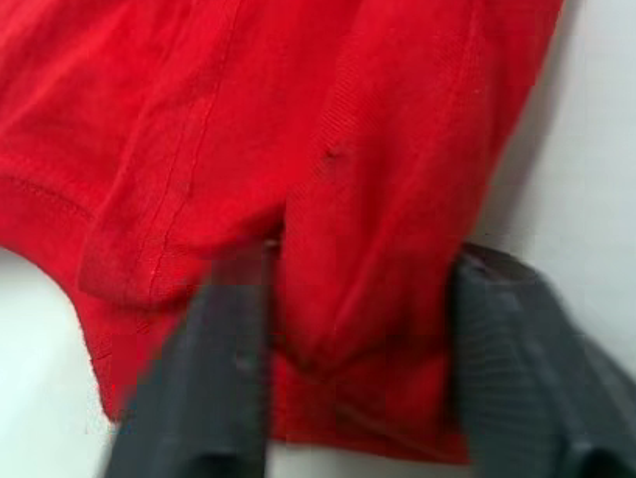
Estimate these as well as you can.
depth check: the surface at <66, 184> vs the surface at <405, 235>, which is farther
=> surface at <66, 184>
Is the surface at <19, 179> set back farther from the camera than the surface at <327, 341>? Answer yes or no.
=> yes
What is the distance between the camera and the surface at <159, 173>? Report lengths in cm. Just the number.
=> 11.8
What distance separates the surface at <495, 337> from the camera? Report lengths in cm. Just the number.
=> 7.1
How far does the surface at <181, 168> lie from the point of view of this shot? Report lengths in cm. Just the number.
=> 11.6
